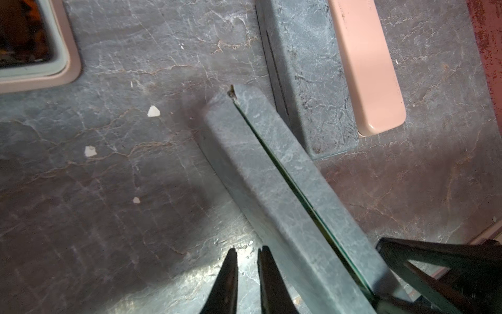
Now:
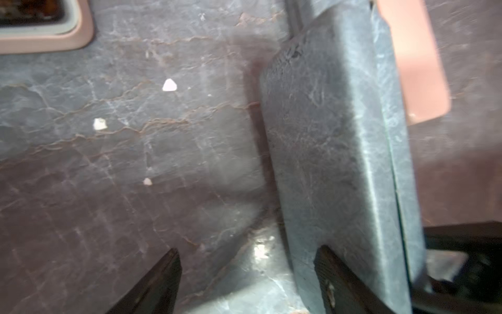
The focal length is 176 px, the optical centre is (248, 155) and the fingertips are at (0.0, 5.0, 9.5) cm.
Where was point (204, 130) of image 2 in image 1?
[187, 150]
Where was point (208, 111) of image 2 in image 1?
[190, 133]
